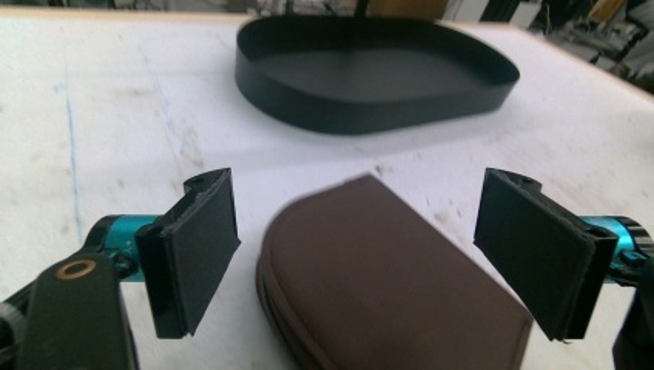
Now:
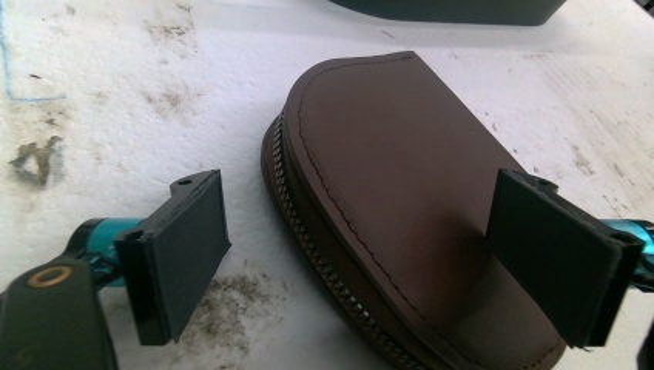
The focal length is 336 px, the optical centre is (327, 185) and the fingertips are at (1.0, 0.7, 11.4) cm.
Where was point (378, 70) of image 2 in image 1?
[339, 196]
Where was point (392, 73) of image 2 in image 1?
[351, 197]
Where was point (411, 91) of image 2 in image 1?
[372, 207]
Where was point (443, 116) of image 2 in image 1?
[401, 222]
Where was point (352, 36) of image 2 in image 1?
[329, 158]
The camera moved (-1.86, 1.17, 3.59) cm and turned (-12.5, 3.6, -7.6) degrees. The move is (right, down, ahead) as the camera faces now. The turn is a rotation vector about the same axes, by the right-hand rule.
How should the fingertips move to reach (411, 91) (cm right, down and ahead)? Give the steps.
In image 1: (372, 207)
Lens distortion: small
Corrected for the turn = (372, 207) rotated by (12.5, -3.6, 7.6) degrees = (352, 138)
Shift in x = 352 − 411 = -59 px
Pixels from centre = 352 − 327 = 25 px
Depth = (focal length × move right − pixels from centre × move ahead) / shift = (336 × (-1.86) − 25 × 3.59) / (-59) = (-624.96 − 89.75) / (-59) = -714.71 / (-59) = 12.1 cm
Right of the camera = (x − centre x) × depth / focal length = (411 − 327) × 12.1 / 336 = 3.0 cm
Down from the camera = (y − centre y) × depth / focal length = (91 − 185) × 12.1 / 336 = -3.4 cm
Offset = (right, down, depth) − fingertips = (3.0, -3.4, 12.1) − (1.0, 0.7, 11.4) = (2.0, -4.1, 0.7) cm
Between the fingers? no
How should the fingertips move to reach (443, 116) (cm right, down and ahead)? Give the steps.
In image 1: (401, 222)
Lens distortion: small
Corrected for the turn = (401, 222) rotated by (12.5, -3.6, 7.6) degrees = (378, 157)
Shift in x = 378 − 443 = -65 px
Pixels from centre = 378 − 327 = 51 px
Depth = (focal length × move right − pixels from centre × move ahead) / shift = (336 × (-1.86) − 51 × 3.59) / (-65) = (-624.96 − 183.09) / (-65) = -808.05 / (-65) = 12.4 cm
Right of the camera = (x − centre x) × depth / focal length = (443 − 327) × 12.4 / 336 = 4.3 cm
Down from the camera = (y − centre y) × depth / focal length = (116 − 185) × 12.4 / 336 = -2.5 cm
Offset = (right, down, depth) − fingertips = (4.3, -2.5, 12.4) − (1.0, 0.7, 11.4) = (3.3, -3.2, 1.0) cm
Between the fingers? no
